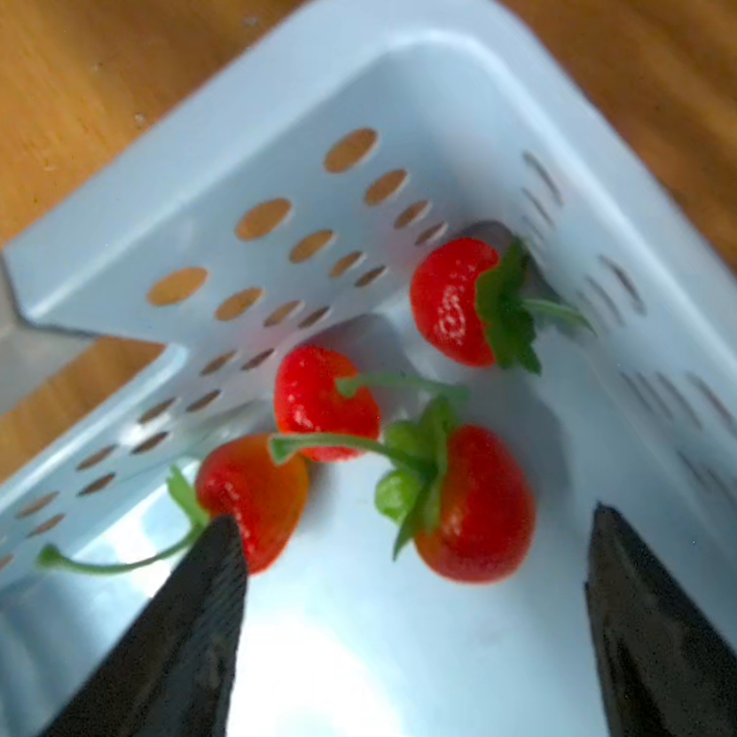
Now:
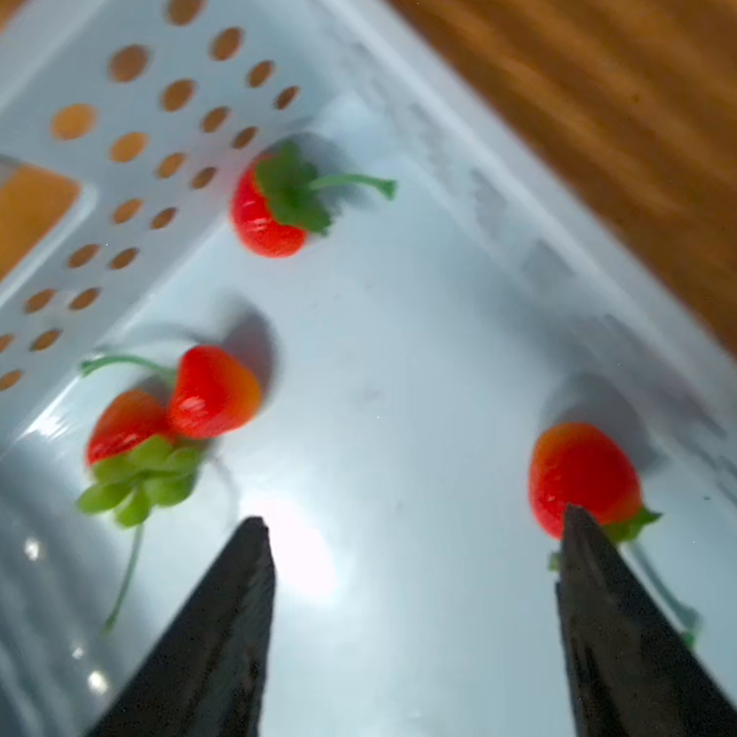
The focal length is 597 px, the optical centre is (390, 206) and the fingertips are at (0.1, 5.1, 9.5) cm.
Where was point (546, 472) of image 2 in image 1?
out of view
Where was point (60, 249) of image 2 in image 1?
[132, 410]
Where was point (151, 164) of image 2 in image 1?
[259, 316]
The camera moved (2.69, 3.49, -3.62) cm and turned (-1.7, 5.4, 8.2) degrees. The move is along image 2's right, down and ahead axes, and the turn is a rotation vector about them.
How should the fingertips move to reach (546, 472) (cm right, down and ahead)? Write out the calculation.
In image 1: out of view, so can't triangulate
Depth by eye ≈ 14.3 cm
Right of the camera ≈ 3.7 cm
Down from the camera ≈ 5.9 cm
Offset = (right, down, depth) - fingertips = (3.7, 5.9, 14.3) - (0.1, 5.1, 9.5) = (3.6, 0.8, 4.8) cm
Is that point where the fingertips would close? no
